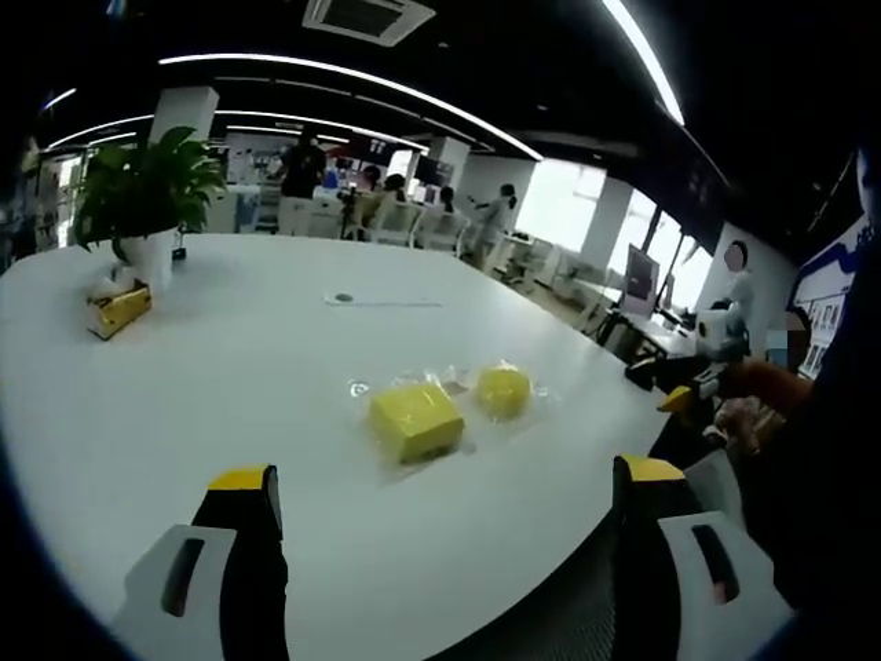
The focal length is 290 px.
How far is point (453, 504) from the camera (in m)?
0.251
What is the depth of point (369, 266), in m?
0.849
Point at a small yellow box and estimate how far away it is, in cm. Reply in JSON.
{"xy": [417, 423], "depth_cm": 28.6}
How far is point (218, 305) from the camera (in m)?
0.414
